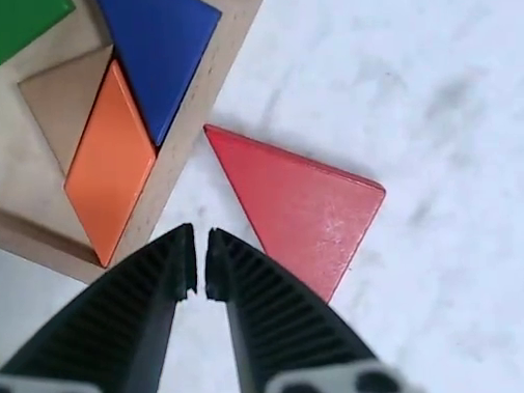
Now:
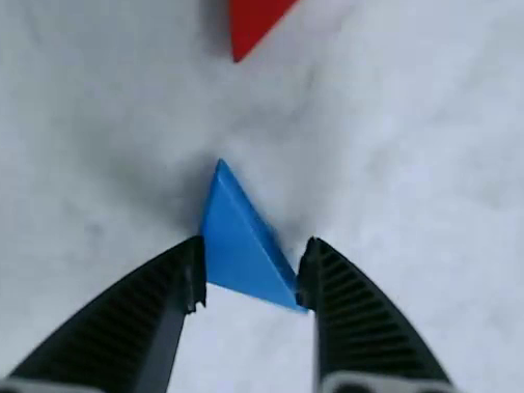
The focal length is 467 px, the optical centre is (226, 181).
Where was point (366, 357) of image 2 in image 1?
on the gripper
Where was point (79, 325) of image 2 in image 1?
on the gripper
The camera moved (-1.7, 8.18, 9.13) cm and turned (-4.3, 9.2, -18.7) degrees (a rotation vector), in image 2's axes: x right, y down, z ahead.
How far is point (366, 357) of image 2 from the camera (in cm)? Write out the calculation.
Same point in image 1: it moves with the camera, so can't triangulate
Depth ~ 8.8 cm
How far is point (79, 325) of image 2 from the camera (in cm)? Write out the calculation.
Same point in image 1: it moves with the camera, so can't triangulate
Depth ~ 9.6 cm
